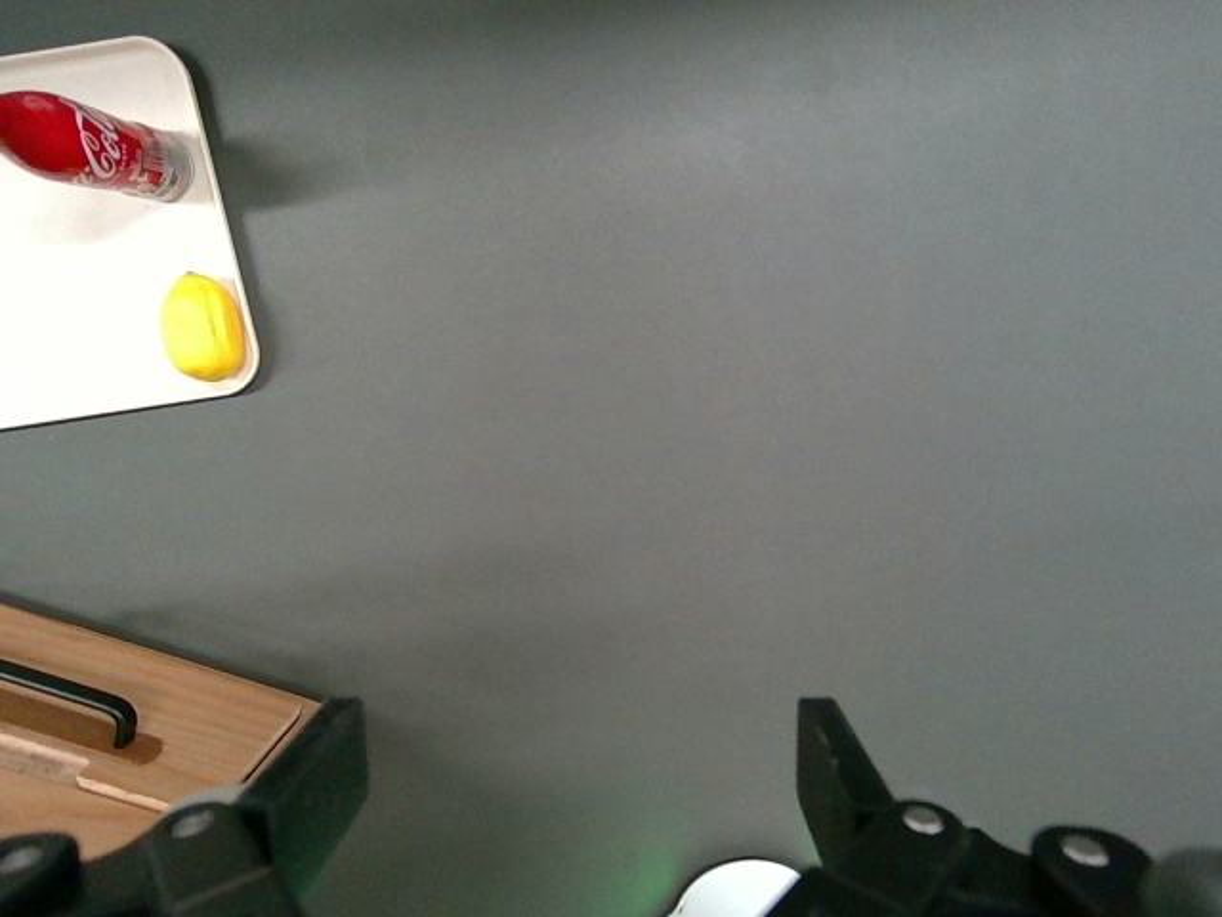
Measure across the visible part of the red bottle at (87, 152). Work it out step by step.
Physical span ≈ 5.1 cm
Edges: (78, 185), (99, 111)
Span in pixels = √((99 − 78)² + (185 − 111)²) = 77 px
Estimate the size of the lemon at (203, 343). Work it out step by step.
Physical span ≈ 8.0 cm
Edges: (203, 276), (203, 381)
Span in pixels = 381 − 276 = 105 px
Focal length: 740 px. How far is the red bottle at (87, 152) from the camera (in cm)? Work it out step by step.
Depth = focal length × physical span ÷ span in pixels = 740 × 5.1 ÷ 77 = 49.0 cm
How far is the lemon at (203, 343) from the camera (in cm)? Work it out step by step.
Depth = focal length × physical span ÷ span in pixels = 740 × 8.0 ÷ 105 = 56.4 cm
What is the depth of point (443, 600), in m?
0.638
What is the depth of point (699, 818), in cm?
68.4
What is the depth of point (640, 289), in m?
0.584
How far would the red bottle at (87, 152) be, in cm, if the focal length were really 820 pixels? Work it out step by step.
Depth = focal length × physical span ÷ span in pixels = 820 × 5.1 ÷ 77 = 54.3 cm
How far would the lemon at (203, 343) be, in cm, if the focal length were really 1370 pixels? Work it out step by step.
Depth = focal length × physical span ÷ span in pixels = 1370 × 8.0 ÷ 105 = 104.4 cm
